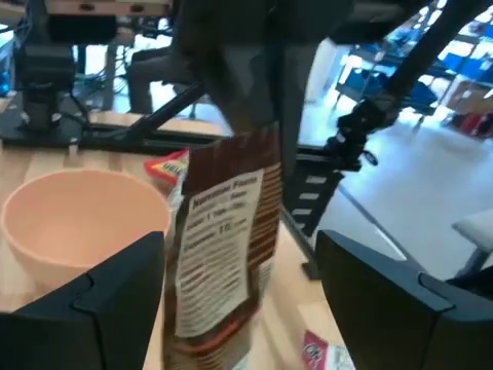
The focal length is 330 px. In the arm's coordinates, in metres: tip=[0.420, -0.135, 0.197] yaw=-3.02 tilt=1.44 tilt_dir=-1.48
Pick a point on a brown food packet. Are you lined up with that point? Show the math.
Brown food packet: at (226, 247)
Going straight down, the gripper lands at: (222, 323)
Offset right in the image ≈ -0.005 m
Offset up in the image ≈ 0.008 m
Image right, in the arm's axes = (cos(yaw), sin(yaw)) = (cos(-3.02), sin(-3.02)) = (-0.993, -0.121)
Image up, in the arm's axes = (-sin(yaw), cos(yaw)) = (0.121, -0.993)
Move = offset right × image right + offset up × image up = -0.005 × (-0.993, -0.121) + 0.008 × (0.121, -0.993) = (0.006, -0.007) m
Target = tip + move = (0.420, -0.135) + (0.006, -0.007) = (0.426, -0.142) m
Length of the move = √(0.006² + (-0.007)²) = 0.009 m
Lined up (within 0.02 m)? 0.009 < 0.02, so yes
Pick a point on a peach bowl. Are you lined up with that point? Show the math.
Peach bowl: at (85, 221)
Going straight down, the gripper lands at: (222, 323)
Offset right in the image ≈ -0.124 m
Offset up in the image ≈ 0.222 m
Image right, in the arm's axes = (cos(yaw), sin(yaw)) = (cos(-3.02), sin(-3.02)) = (-0.993, -0.121)
Image up, in the arm's axes = (-sin(yaw), cos(yaw)) = (0.121, -0.993)
Move = offset right × image right + offset up × image up = -0.124 × (-0.993, -0.121) + 0.222 × (0.121, -0.993) = (0.150, -0.205) m
Target = tip + move = (0.420, -0.135) + (0.150, -0.205) = (0.570, -0.340) m
Length of the move = √(0.150² + (-0.205)²) = 0.254 m
Lined up (within 0.02 m)? 0.254 ≥ 0.02, so no
